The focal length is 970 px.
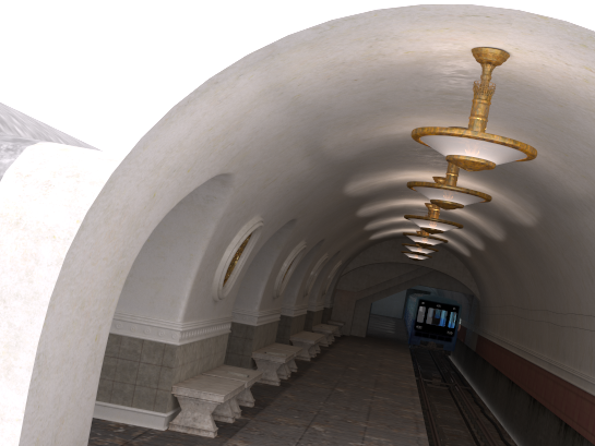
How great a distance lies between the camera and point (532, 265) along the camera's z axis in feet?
63.4

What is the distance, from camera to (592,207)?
1159cm

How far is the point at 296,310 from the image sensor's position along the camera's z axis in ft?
76.7

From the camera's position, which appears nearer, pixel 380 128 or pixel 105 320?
pixel 105 320

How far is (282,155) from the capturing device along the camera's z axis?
413 inches

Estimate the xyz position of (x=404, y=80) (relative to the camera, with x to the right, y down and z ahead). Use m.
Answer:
(0.97, -1.29, 8.84)

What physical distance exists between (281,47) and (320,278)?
72.7ft

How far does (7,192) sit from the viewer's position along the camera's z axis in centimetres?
875

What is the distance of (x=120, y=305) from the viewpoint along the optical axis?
1107 cm

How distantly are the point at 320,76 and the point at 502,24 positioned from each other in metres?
1.74

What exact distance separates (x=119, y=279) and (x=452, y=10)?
3492 millimetres

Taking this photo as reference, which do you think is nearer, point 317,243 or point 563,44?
point 563,44

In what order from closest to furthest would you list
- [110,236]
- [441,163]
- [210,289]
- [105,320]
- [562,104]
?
[110,236] → [105,320] → [562,104] → [210,289] → [441,163]

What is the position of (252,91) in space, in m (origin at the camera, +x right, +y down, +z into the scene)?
(-0.34, -1.01, 7.56)

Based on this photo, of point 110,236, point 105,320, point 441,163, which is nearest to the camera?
point 110,236

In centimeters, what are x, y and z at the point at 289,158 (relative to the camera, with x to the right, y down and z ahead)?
(-8, -71, 1091)

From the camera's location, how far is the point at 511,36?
23.4ft

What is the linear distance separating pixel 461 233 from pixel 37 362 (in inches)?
794

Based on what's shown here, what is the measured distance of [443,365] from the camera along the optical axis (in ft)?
140

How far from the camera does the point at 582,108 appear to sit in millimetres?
8400

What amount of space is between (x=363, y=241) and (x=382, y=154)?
17030mm

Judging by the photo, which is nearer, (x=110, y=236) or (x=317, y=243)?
(x=110, y=236)

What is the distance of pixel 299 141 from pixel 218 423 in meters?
3.87
